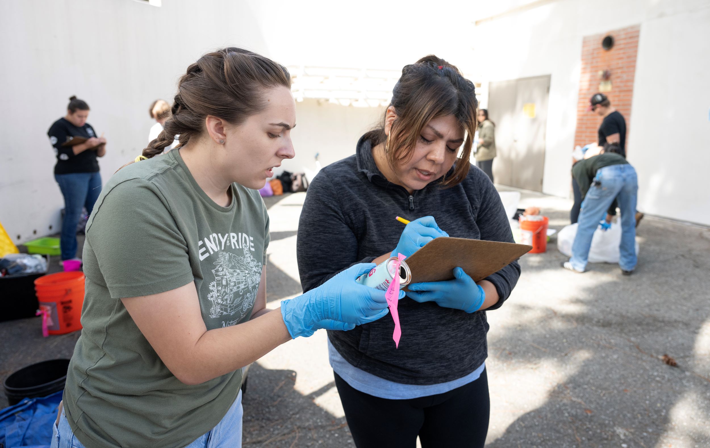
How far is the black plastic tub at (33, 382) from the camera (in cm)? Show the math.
Edges: (4, 388), (67, 371)
True span: about 35.5 cm
Span in the image = sqrt((67 - 4)^2 + (388 - 371)^2) = 65 px
Focal length: about 450 px
Depth = focal length * true span / span in the image = 450 * 35.5 / 65 = 245.8 cm
